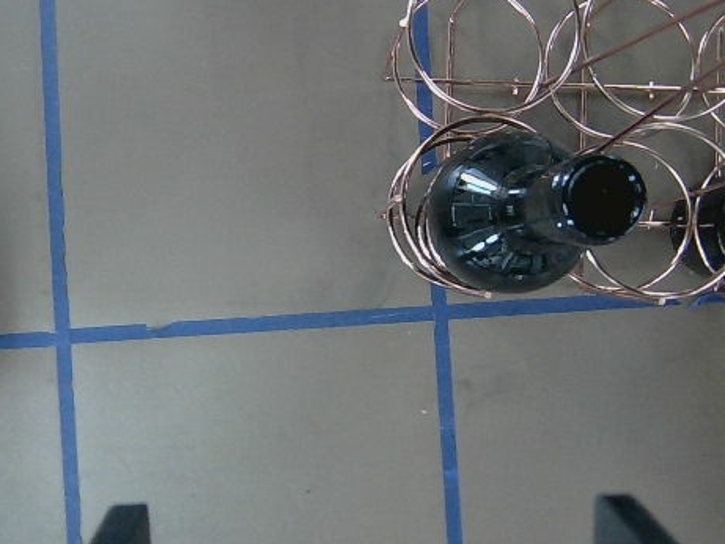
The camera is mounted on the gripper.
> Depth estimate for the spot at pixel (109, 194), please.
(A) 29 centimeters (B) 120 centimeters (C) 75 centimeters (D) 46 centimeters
(D)
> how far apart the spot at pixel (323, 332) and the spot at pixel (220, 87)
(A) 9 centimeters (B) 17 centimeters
(B)
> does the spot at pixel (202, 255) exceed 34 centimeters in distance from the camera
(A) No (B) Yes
(B)
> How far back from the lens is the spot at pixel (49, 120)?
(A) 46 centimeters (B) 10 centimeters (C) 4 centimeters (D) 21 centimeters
(A)
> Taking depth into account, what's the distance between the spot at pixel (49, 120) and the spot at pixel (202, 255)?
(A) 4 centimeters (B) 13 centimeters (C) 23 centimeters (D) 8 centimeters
(B)
